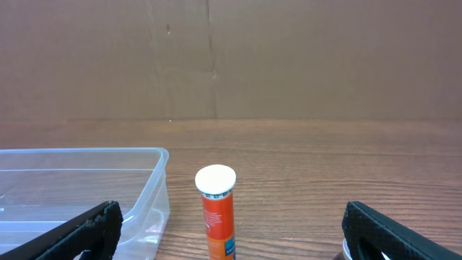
Input: What side-to-side motion aligns the claw with the container at (58, 180)? In mm, please.
Output: 268 millimeters to the left.
Input: With 500 millimeters more along my pointing direction, would I still be short of the container at (58, 180)? Reply YES or NO.
Output: NO.
Input: What's the lateral misalignment of the white cap at (215, 177) relative to the jaws? In mm, please.
Output: 12 millimeters to the left.
